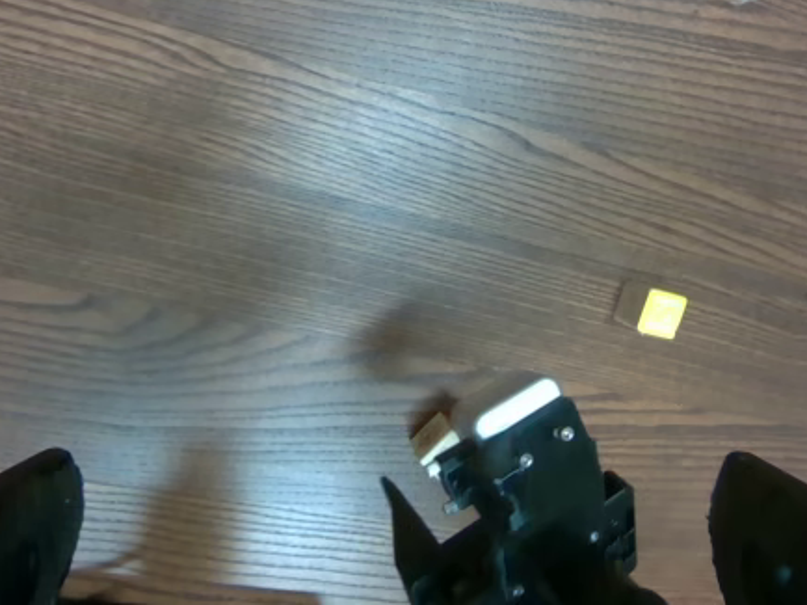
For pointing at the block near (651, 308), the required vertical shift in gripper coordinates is down.
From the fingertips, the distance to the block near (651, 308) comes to 34.8 centimetres.
